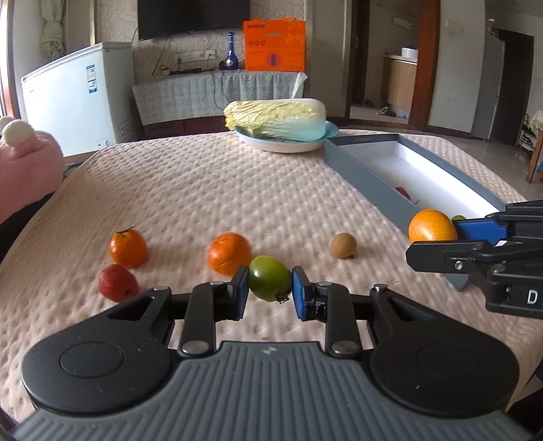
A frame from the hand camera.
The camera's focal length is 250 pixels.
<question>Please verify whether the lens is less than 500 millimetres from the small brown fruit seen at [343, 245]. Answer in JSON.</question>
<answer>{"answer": true}</answer>
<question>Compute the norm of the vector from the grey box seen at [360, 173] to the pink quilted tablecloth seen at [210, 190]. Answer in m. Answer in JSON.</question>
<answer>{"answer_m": 0.20}</answer>
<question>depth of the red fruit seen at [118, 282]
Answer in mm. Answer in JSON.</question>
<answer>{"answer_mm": 177}</answer>
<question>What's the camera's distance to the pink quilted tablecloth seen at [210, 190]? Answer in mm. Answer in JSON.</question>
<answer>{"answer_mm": 341}</answer>
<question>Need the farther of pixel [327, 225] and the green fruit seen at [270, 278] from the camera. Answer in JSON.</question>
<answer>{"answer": "pixel [327, 225]"}</answer>
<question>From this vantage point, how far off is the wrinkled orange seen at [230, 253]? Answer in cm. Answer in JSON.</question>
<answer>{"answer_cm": 21}</answer>
